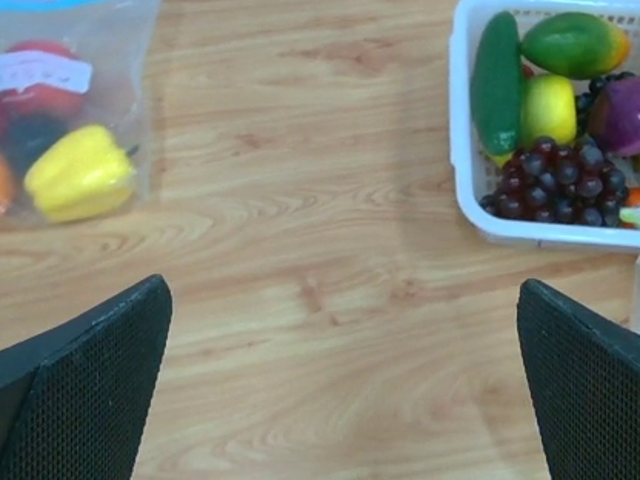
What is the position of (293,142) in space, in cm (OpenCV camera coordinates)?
(-2.8, -10.2, 62.3)

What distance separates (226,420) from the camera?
0.51 m

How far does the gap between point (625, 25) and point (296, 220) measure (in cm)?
38.0

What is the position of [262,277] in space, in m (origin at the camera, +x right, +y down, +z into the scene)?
(-0.053, 0.034, 0.564)

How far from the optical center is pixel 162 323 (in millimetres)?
142

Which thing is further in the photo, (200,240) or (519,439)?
(200,240)

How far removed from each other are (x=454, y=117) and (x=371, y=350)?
215 mm

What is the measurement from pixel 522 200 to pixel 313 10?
1.161 feet

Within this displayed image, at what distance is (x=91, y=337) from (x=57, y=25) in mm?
621

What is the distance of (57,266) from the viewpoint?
573mm

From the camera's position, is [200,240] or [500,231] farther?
[200,240]

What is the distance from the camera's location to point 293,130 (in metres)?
0.63

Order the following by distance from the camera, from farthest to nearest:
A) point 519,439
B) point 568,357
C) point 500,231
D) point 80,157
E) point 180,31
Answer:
point 180,31 → point 80,157 → point 519,439 → point 500,231 → point 568,357

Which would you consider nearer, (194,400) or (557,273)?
(194,400)

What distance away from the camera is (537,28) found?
1.707 feet

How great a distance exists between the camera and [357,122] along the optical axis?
2.071 feet

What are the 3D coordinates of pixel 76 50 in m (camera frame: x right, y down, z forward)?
(-0.248, -0.194, 0.609)

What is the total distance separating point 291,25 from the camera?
688 millimetres

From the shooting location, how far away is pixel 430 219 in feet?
1.91

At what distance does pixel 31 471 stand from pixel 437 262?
19.79 inches

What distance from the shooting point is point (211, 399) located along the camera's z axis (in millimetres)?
522

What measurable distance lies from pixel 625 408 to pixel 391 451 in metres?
0.44

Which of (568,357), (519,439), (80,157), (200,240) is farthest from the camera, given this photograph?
(200,240)
